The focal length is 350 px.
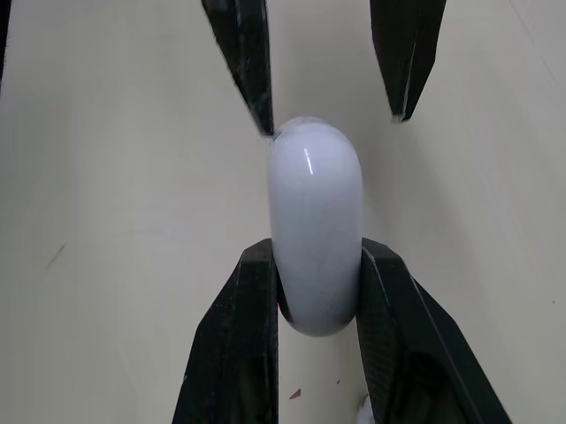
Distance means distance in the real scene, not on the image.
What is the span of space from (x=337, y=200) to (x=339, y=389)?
8.9cm

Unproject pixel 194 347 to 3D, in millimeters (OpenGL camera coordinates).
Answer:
(-16, -24, -63)

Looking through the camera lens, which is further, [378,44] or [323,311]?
[378,44]

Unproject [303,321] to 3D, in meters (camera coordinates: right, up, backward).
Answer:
(0.005, -0.024, -0.078)

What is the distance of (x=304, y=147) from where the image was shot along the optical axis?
0.236ft

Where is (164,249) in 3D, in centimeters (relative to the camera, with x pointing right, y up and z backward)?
(-6.9, -2.0, -19.9)

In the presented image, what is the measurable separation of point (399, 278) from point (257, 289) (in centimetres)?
2.8

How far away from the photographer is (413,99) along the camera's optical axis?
0.318 feet

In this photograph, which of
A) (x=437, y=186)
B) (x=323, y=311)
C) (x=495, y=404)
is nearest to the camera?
(x=495, y=404)

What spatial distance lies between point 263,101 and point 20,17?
0.293m

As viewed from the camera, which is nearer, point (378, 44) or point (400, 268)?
point (400, 268)

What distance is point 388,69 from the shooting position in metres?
0.102

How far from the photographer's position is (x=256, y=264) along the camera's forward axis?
0.074 metres

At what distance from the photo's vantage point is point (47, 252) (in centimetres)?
19.8

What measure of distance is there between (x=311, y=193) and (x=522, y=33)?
30.0 centimetres

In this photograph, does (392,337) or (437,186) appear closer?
(392,337)

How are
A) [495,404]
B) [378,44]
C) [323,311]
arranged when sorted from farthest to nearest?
1. [378,44]
2. [323,311]
3. [495,404]

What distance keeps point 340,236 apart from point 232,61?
0.053 metres

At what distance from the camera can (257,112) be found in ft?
0.276

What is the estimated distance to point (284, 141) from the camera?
0.076m

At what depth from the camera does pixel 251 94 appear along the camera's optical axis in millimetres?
85

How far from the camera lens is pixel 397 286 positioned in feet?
0.220

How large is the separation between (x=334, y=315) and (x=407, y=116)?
59 millimetres
